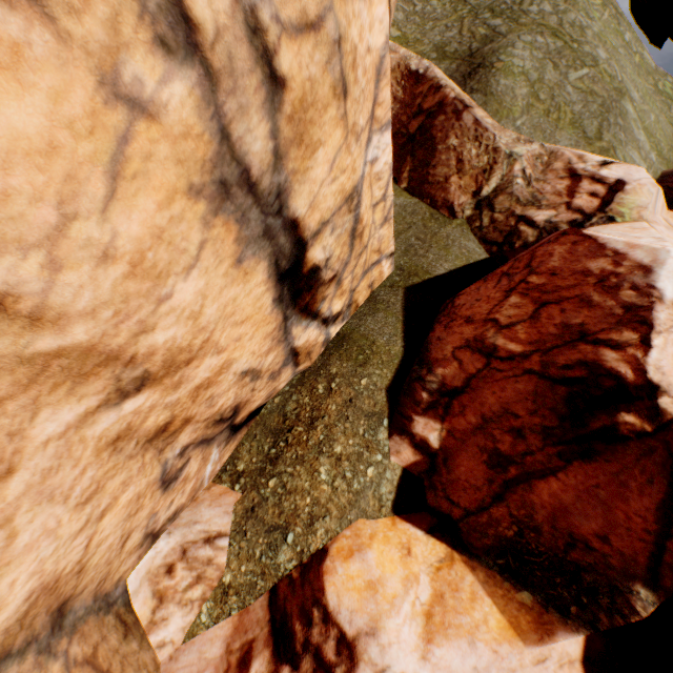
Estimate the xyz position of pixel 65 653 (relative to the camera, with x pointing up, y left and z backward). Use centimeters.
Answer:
(-415, 354, -440)

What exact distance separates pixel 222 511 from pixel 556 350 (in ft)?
25.3

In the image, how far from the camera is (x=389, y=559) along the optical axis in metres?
6.44

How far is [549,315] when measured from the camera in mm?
7242

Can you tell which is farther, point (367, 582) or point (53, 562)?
point (367, 582)

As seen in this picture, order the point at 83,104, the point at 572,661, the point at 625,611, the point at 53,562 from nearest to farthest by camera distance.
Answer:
the point at 83,104 < the point at 53,562 < the point at 625,611 < the point at 572,661

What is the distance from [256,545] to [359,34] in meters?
8.93

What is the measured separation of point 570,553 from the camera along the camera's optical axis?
5.83m

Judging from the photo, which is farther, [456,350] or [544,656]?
[456,350]

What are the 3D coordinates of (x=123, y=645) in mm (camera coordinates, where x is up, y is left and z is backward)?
(-4890, 3374, -5332)

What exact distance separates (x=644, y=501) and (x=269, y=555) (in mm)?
6727

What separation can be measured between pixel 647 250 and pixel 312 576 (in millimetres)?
9262

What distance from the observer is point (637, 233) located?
8148mm

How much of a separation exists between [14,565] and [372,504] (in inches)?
227

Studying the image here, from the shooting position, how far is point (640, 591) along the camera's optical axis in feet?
17.2

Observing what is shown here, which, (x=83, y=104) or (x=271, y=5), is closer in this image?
(x=83, y=104)

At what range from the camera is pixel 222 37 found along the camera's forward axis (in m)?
2.97

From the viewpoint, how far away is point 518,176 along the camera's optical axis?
1126 centimetres

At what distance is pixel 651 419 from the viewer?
19.1 feet

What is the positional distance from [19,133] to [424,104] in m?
14.2

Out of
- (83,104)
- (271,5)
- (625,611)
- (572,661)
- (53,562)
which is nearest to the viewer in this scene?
(83,104)

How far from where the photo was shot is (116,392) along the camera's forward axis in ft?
12.9

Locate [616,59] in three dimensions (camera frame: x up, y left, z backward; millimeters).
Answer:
(12635, -12778, -15344)
